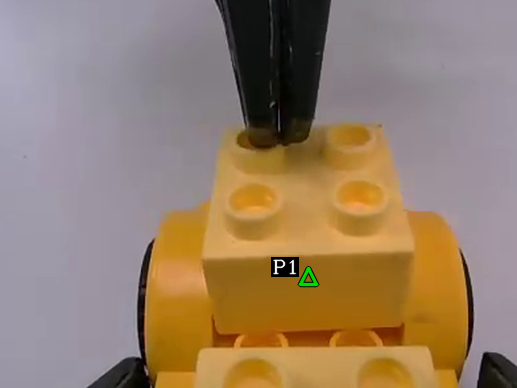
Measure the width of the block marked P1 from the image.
32 mm
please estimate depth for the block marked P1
79 mm
